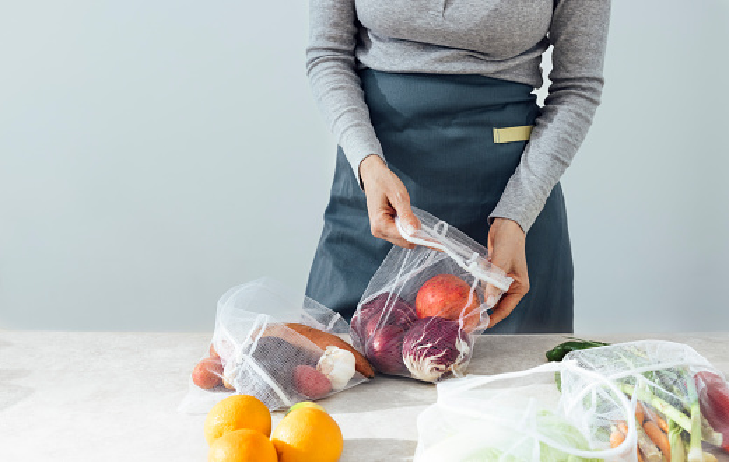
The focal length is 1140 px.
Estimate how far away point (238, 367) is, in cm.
137.1
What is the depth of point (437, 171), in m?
1.787
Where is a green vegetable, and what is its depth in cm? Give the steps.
Position in the image: (571, 347)
Edges: (546, 354), (607, 343)
Size in the image = sqrt((607 - 546)^2 + (354 - 343)^2) = 62 px
True size: about 8.3 cm
Depth = focal length * true size / size in the image = 1140 * 8.3 / 62 = 152.6 cm
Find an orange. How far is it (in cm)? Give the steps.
Position in the image: (237, 416)
Edges: (204, 424), (269, 412)
Size in the image = sqrt((269 - 204)^2 + (424 - 412)^2) = 66 px
True size: about 7.2 cm
Depth = focal length * true size / size in the image = 1140 * 7.2 / 66 = 124.4 cm
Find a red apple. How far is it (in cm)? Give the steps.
Position in the image: (448, 300)
Edges: (419, 290), (479, 312)
Size in the image = sqrt((479 - 419)^2 + (312 - 290)^2) = 64 px
True size: about 8.2 cm
Depth = focal length * true size / size in the image = 1140 * 8.2 / 64 = 146.1 cm
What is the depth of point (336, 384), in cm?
140.2
